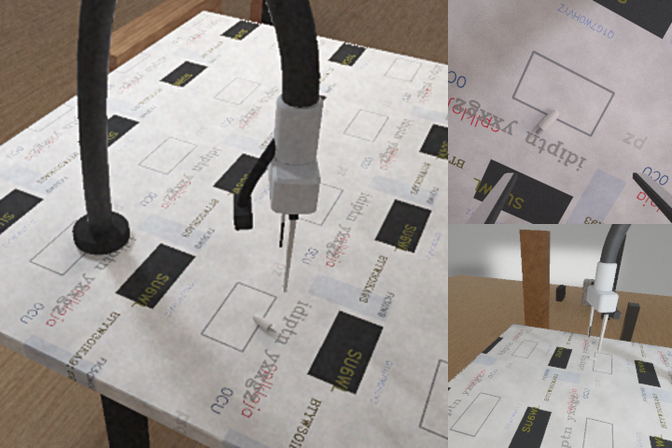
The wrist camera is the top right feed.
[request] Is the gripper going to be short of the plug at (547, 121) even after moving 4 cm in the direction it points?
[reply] yes
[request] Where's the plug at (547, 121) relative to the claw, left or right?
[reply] left
